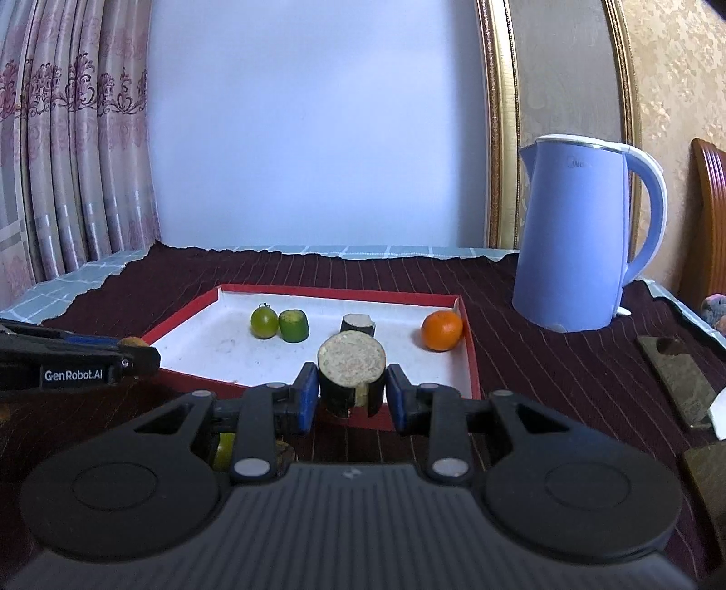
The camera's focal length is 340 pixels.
spatial distance the green tomato at (263, 322) to the blue kettle at (573, 269) = 355 mm
width of the green tomato at (263, 322) in scene = 35 mm
breadth of the orange at (442, 328) = 41 mm
distance from camera to the red-rimmed white tray at (208, 347) = 351 mm
